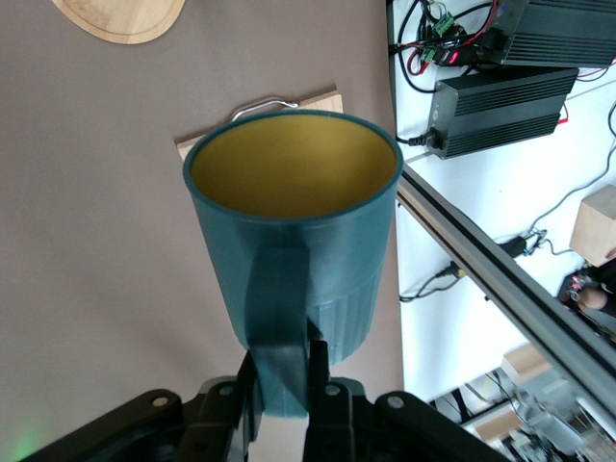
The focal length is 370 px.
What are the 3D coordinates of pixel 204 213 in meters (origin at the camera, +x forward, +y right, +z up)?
(0.122, -0.035, 0.007)

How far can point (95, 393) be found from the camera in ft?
2.480

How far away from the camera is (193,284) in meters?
0.672

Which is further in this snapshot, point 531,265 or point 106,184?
point 531,265

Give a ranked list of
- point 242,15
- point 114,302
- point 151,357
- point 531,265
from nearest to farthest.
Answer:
point 242,15 < point 114,302 < point 151,357 < point 531,265

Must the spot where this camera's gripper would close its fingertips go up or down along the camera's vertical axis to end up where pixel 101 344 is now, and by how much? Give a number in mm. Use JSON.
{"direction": "down", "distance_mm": 138}

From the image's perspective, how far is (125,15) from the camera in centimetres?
39.2

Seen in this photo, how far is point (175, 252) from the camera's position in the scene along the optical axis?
614 mm

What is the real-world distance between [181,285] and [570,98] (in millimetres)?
829

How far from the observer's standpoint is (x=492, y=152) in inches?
29.50

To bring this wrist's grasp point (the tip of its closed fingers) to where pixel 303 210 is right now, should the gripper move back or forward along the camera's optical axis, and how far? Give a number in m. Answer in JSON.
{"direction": "forward", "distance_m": 0.032}

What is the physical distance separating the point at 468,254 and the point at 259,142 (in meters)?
0.362

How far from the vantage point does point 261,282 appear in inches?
4.36

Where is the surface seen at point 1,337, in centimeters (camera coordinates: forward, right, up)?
(59.4, -49.6, -16.4)

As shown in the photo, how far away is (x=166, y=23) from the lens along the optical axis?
409 millimetres

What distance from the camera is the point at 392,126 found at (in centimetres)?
60.7

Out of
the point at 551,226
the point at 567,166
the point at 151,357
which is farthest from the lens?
the point at 551,226

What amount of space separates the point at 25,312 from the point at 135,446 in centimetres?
63.0

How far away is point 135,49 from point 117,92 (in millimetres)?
55

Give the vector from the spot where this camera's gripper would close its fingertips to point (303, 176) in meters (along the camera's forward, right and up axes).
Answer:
(0.021, 0.007, 0.091)

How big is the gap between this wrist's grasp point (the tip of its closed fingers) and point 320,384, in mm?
45

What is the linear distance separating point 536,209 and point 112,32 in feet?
3.155

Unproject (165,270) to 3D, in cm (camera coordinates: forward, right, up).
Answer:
(63.1, -24.7, -6.1)

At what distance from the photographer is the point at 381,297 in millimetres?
914

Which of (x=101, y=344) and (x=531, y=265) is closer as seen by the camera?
(x=101, y=344)

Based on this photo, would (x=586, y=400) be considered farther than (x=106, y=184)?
No

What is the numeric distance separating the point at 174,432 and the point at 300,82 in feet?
1.598
